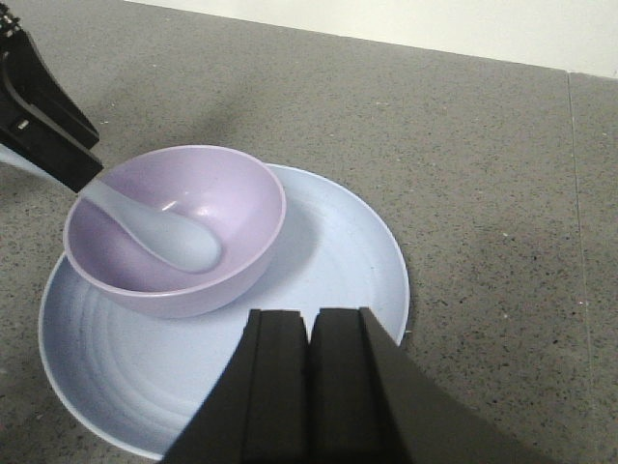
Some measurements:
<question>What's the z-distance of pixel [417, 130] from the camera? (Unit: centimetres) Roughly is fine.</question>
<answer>I'd say 47 centimetres.</answer>
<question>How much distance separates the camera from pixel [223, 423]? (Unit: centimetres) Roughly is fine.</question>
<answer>I'd estimate 7 centimetres.</answer>
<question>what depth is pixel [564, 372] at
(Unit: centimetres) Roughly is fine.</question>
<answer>Approximately 29 centimetres.</answer>
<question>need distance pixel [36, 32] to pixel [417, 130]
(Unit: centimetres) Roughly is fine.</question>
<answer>About 50 centimetres apart.</answer>
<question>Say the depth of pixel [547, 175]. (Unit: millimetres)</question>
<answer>Somewhere near 420 millimetres.</answer>
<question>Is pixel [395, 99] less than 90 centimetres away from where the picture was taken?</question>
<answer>yep</answer>
